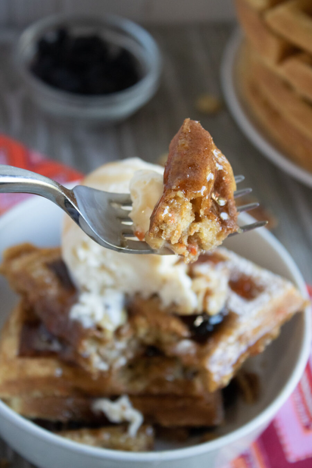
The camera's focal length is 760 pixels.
The camera is separated from pixel (80, 366) by 31.2 cm.
In this image, the depth of the fork tines seen at (136, 244) is roughly 27.7 cm.
Taking depth into account, the scoop of vanilla ice cream seen at (119, 265) and pixel (107, 385) are 5.0 cm apart.
The scoop of vanilla ice cream seen at (119, 265) lies at roughly 30.8 cm from the camera.
